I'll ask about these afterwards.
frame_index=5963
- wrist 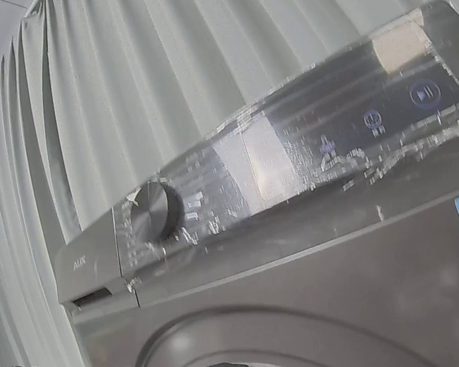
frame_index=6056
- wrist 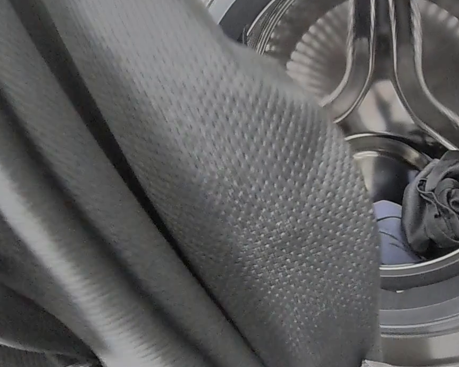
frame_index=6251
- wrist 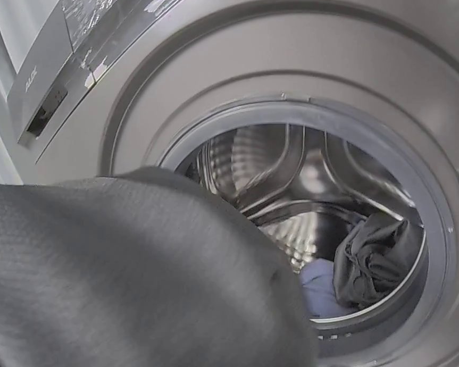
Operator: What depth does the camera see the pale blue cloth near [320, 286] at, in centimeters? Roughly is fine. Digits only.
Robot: 40
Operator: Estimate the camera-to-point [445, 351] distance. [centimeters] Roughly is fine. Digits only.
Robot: 21
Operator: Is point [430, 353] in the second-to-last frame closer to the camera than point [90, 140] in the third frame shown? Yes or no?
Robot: Yes.
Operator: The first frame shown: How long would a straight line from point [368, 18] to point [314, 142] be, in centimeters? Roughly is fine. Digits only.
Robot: 73
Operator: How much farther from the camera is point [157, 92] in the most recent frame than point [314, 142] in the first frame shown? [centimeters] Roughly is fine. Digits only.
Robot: 6
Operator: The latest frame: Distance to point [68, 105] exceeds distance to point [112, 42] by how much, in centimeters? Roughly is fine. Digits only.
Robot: 5
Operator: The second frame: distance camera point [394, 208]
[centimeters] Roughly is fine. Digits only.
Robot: 33
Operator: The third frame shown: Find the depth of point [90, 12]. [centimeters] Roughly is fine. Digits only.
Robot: 24
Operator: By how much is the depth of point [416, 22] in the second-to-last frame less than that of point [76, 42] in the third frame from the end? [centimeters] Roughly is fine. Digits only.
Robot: 98
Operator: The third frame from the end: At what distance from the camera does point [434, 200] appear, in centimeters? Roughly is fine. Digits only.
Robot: 15
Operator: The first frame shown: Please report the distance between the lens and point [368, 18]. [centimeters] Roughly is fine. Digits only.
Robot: 67
